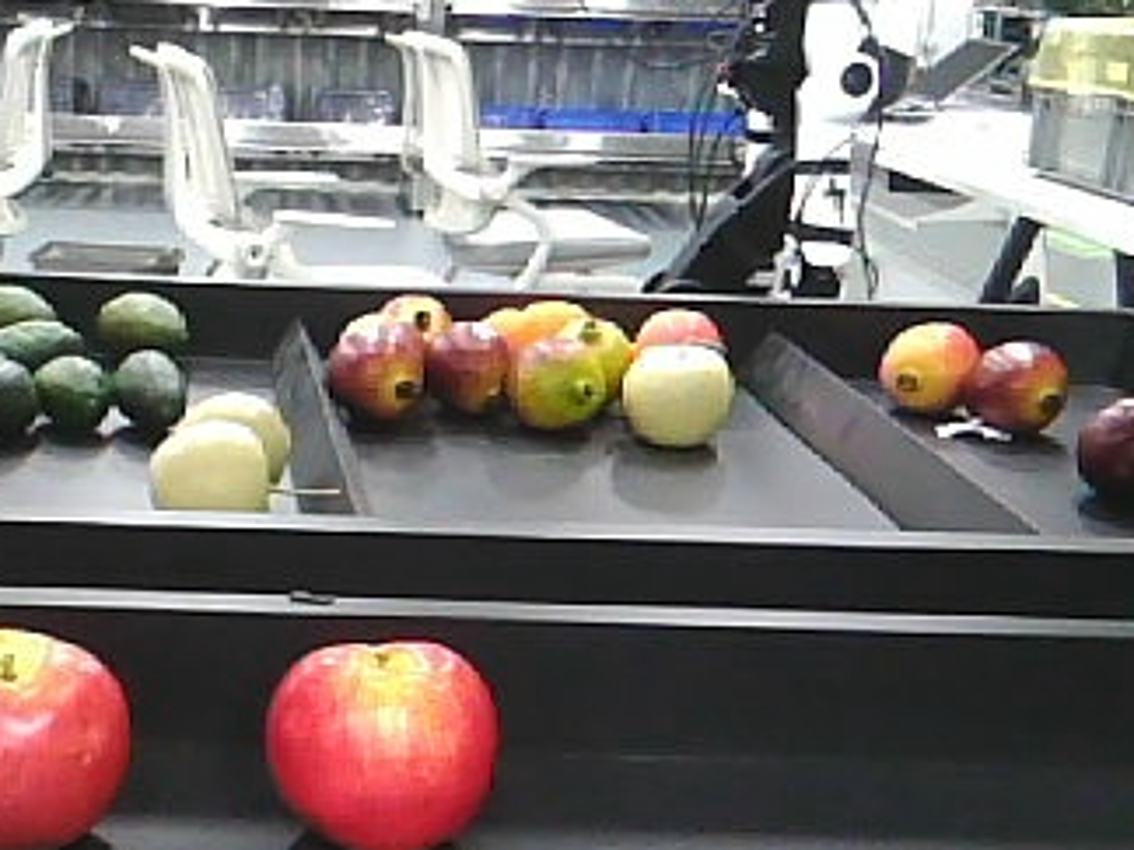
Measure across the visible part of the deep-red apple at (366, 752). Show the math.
Real size ≈ 9.5 cm
Endpoints: (267, 752), (495, 752)
Size in pixels = 495 − 267 = 228 px
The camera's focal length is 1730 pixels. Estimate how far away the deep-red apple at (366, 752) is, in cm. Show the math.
Depth = focal length × real size ÷ size in pixels = 1730 × 9.5 ÷ 228 = 72.1 cm
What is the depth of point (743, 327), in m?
1.548
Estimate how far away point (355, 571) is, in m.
0.919
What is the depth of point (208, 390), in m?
1.473
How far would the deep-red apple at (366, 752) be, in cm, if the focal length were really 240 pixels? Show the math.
Depth = focal length × real size ÷ size in pixels = 240 × 9.5 ÷ 228 = 10.0 cm
